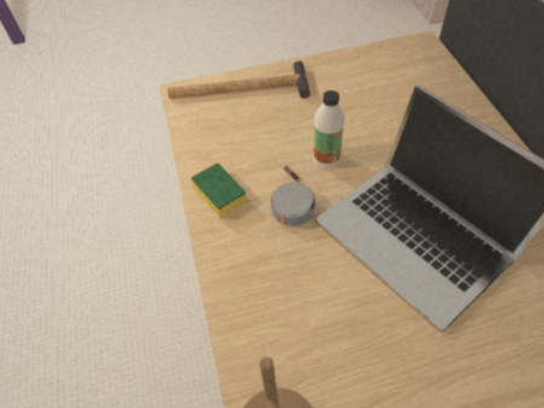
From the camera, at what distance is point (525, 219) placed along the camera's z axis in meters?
0.78

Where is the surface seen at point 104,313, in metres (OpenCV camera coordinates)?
(-0.644, 0.421, 1.815)

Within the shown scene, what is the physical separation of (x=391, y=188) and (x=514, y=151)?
0.24 m

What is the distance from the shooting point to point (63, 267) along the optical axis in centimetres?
195.1

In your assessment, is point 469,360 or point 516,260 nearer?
point 469,360

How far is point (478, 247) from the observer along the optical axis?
0.84m

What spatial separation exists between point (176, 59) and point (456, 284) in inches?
93.64

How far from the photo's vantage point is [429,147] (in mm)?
868

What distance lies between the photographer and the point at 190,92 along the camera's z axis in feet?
3.71

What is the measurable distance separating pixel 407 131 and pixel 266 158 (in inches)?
11.58

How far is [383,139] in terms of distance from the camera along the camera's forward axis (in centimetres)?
103.2

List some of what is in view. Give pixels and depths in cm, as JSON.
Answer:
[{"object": "bottle", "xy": [329, 131], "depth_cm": 90.5}, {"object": "laptop", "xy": [445, 208], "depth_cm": 89.2}, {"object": "hammer", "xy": [247, 84], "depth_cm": 113.3}, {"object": "can", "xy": [293, 204], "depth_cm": 89.0}]

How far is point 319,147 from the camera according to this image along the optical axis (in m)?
0.95

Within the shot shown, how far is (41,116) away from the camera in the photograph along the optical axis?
8.320ft

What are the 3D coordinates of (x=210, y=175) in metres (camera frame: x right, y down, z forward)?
(-0.122, -0.057, 0.944)

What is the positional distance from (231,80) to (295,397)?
2.552 feet

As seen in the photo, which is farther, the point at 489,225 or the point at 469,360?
the point at 489,225
